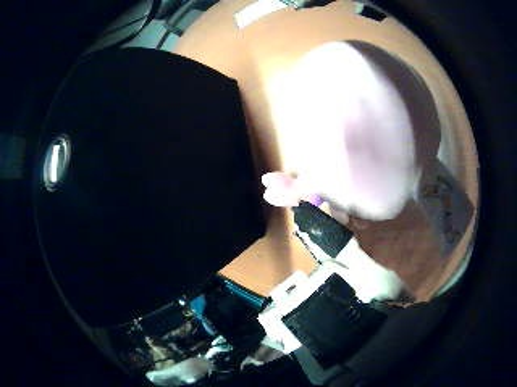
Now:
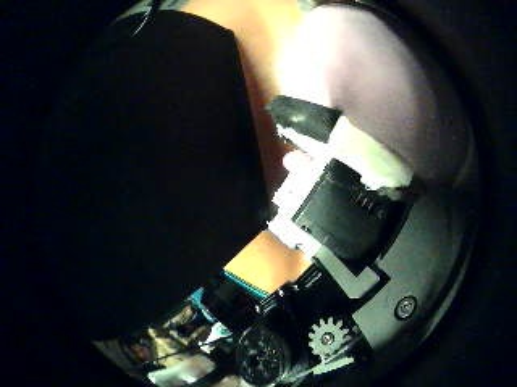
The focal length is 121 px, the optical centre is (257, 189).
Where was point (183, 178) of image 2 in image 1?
[212, 196]
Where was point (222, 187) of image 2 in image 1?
[233, 202]
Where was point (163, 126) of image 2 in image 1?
[202, 166]
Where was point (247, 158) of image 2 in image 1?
[249, 184]
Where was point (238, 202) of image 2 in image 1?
[243, 212]
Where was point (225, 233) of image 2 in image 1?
[234, 232]
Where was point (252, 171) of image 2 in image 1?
[252, 192]
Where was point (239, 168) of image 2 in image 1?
[244, 190]
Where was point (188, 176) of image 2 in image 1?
[215, 195]
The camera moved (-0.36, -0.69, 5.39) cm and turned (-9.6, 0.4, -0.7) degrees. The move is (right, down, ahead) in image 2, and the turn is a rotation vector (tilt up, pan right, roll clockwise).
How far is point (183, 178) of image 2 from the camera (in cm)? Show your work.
Match in image 1: (212, 196)
Lens distortion: too large to triangulate
Depth by eye ≈ 6.2 cm
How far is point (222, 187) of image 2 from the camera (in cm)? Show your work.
Match in image 1: (233, 202)
Lens distortion: small
Without the rotation = (233, 202) rotated by (9.6, -0.4, 0.7) degrees = (232, 181)
Disparity in x = 232 - 222 = 10 px
Pixels from centre = 232 - 257 = -25 px
Depth = (focal length × move right - pixels from centre × move ahead) / disparity = (121 × (-0.36) - (-25) × 5.39) / 10 = (-43.56 - (-134.75)) / 10 = 91.19 / 10 = 9.1 cm
